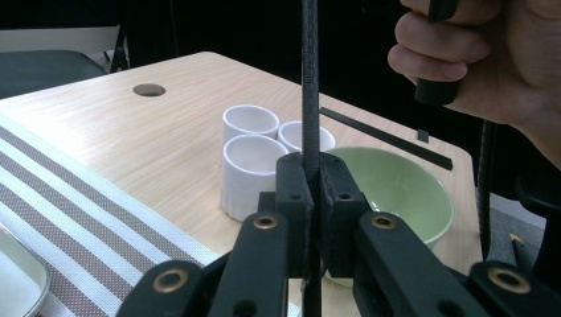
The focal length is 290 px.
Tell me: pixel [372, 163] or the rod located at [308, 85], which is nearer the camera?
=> Looking at pixel [372, 163] and the rod located at [308, 85], the camera sits closer to the rod located at [308, 85].
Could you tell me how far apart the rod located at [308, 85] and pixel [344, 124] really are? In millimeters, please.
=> Measured in 3D, the distance from the rod located at [308, 85] to pixel [344, 124] is 415 millimeters.
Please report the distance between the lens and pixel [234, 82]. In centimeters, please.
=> Pixel [234, 82] sits 55.8 centimeters from the camera.
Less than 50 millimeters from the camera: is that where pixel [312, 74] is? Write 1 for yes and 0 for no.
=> 0
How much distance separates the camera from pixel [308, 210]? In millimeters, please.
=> Looking through the camera, pixel [308, 210] is about 78 millimeters away.
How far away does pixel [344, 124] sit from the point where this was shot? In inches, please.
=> The camera is separated from pixel [344, 124] by 20.0 inches.
